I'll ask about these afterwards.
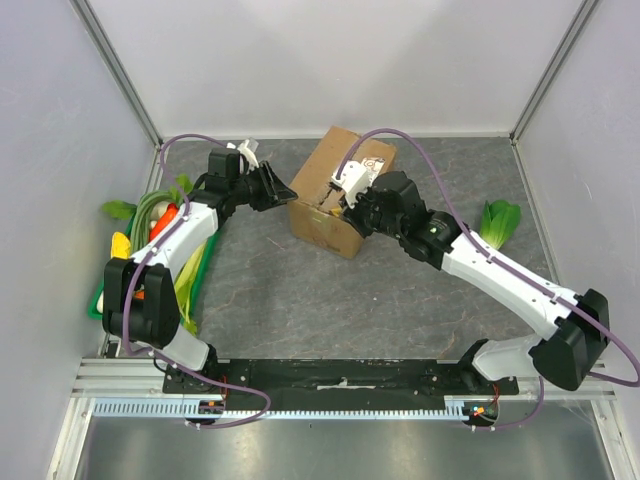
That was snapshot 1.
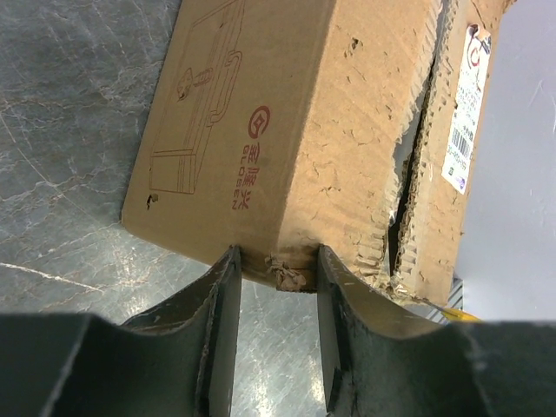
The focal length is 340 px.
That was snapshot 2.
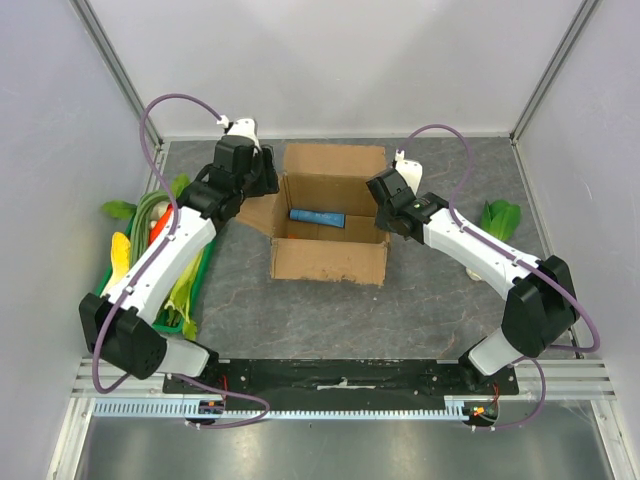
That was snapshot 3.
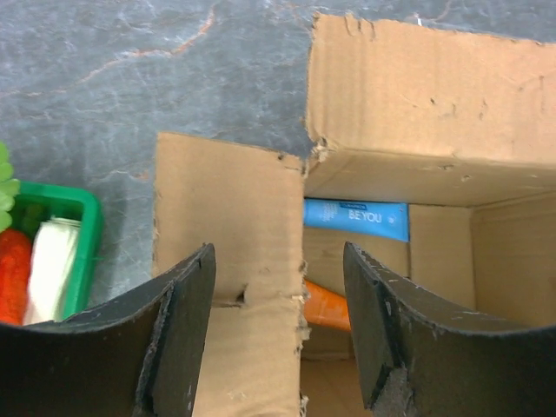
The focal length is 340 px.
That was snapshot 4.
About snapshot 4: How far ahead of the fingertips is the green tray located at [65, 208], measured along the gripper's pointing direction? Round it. 5 in
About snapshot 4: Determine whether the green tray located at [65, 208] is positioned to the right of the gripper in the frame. no
